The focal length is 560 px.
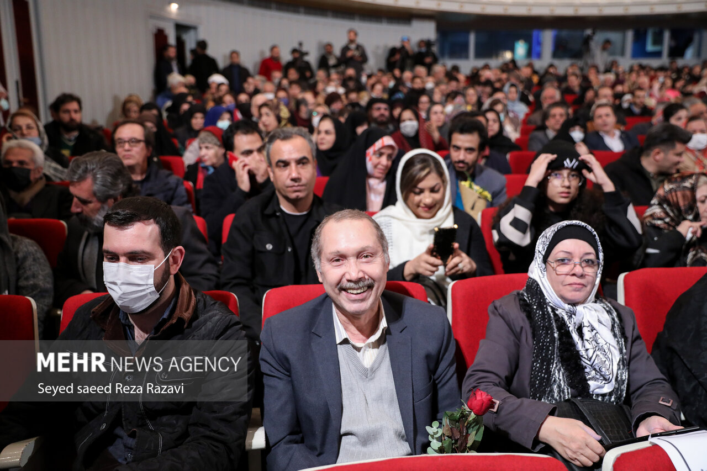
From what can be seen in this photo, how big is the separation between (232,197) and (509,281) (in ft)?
6.19

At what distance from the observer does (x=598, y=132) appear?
227 inches

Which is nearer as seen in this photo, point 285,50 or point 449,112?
point 449,112

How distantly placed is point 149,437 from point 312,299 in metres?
0.62

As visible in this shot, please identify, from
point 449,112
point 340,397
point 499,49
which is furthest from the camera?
point 499,49

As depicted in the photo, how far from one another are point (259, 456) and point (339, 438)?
241mm

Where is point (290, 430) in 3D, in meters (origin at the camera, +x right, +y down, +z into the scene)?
(-0.18, 0.56, 1.59)

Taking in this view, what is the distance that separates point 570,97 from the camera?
12.0 m

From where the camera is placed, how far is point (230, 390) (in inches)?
63.7

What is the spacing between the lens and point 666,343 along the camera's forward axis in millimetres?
1960

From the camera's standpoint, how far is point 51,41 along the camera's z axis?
7668 millimetres

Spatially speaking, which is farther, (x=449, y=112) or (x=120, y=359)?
(x=449, y=112)

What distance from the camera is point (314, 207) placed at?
266 centimetres

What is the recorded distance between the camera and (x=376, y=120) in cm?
609

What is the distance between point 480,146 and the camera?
381cm

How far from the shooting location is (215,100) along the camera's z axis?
26.8 ft

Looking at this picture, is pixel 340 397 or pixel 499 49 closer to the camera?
pixel 340 397

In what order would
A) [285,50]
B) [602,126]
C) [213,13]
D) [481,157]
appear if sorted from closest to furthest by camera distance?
[481,157], [602,126], [213,13], [285,50]

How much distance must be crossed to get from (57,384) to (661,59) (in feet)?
71.4

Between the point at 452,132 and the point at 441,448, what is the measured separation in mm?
2740

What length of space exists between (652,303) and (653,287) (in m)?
0.06

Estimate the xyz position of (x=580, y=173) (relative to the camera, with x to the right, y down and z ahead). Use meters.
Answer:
(1.07, -0.29, 2.62)

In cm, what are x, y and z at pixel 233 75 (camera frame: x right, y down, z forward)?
(-247, -329, 1151)
